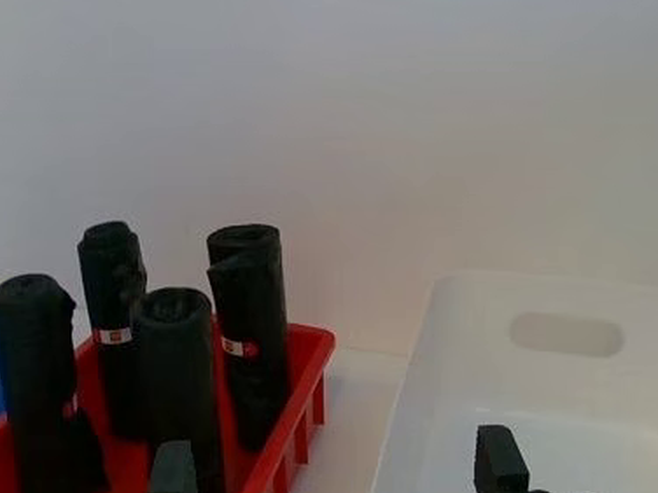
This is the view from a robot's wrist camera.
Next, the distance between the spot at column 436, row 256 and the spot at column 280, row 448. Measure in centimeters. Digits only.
23.7
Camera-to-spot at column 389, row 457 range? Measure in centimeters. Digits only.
33.6
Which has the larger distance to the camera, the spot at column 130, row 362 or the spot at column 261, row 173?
spot at column 261, row 173
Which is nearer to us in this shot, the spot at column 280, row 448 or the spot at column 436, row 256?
spot at column 280, row 448
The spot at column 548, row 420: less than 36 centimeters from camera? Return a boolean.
False
